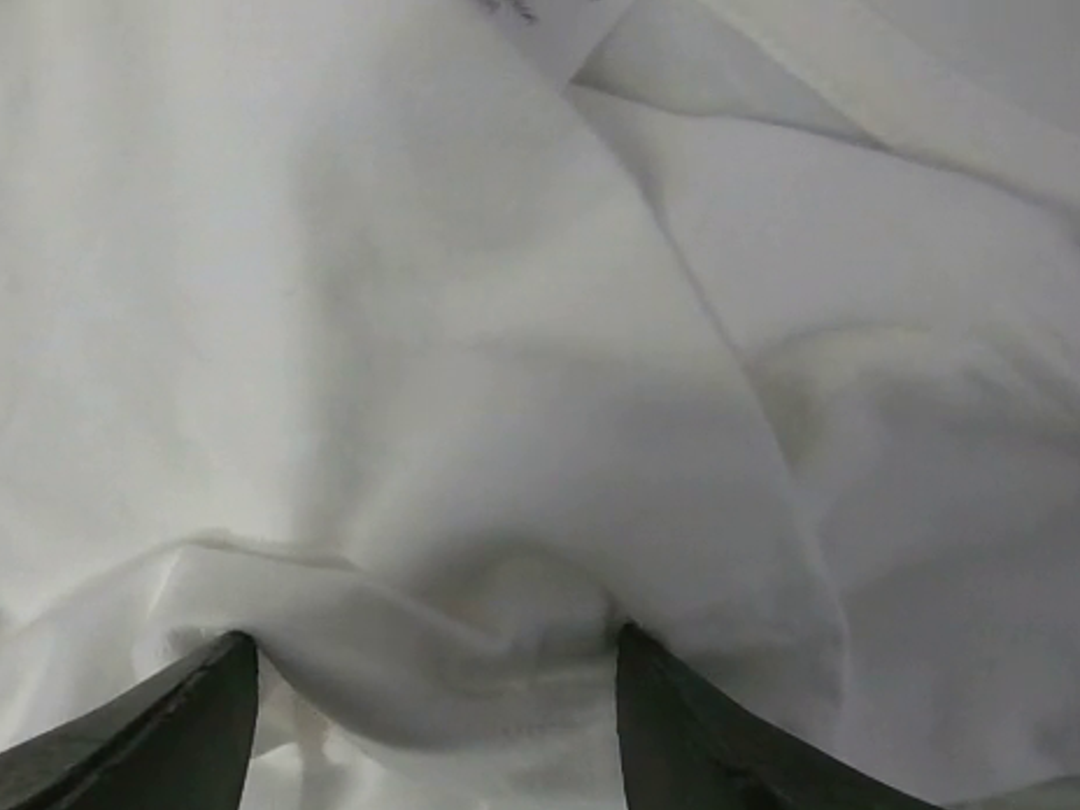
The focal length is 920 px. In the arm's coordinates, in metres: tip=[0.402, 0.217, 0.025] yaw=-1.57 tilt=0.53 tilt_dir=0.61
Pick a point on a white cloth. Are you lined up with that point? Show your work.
White cloth: at (145, 322)
Spot straight below the gripper: (433, 653)
Offset right in the image ≈ -0.049 m
Offset up in the image ≈ 0.050 m
Image right, in the arm's axes = (cos(yaw), sin(yaw)) = (cos(-1.57), sin(-1.57)) = (0.001, -1.000)
Image up, in the arm's axes = (-sin(yaw), cos(yaw)) = (1.000, 0.001)
Move = offset right × image right + offset up × image up = -0.049 × (0.001, -1.000) + 0.050 × (1.000, 0.001) = (0.050, 0.049) m
Target = tip + move = (0.402, 0.217) + (0.050, 0.049) = (0.452, 0.266) m
Length of the move = √(0.050² + 0.049²) = 0.070 m
Lined up (within 0.02 m)? 0.070 ≥ 0.02, so no
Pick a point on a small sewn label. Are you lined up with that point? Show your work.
Small sewn label: at (557, 26)
Spot straight below the gripper: (433, 653)
Offset right in the image ≈ 0.015 m
Offset up in the image ≈ 0.090 m
Image right, in the arm's axes = (cos(yaw), sin(yaw)) = (cos(-1.57), sin(-1.57)) = (0.001, -1.000)
Image up, in the arm's axes = (-sin(yaw), cos(yaw)) = (1.000, 0.001)
Move = offset right × image right + offset up × image up = 0.015 × (0.001, -1.000) + 0.090 × (1.000, 0.001) = (0.090, -0.015) m
Target = tip + move = (0.402, 0.217) + (0.090, -0.015) = (0.492, 0.202) m
Length of the move = √(0.090² + (-0.015)²) = 0.091 m
Lined up (within 0.02 m)? 0.091 ≥ 0.02, so no
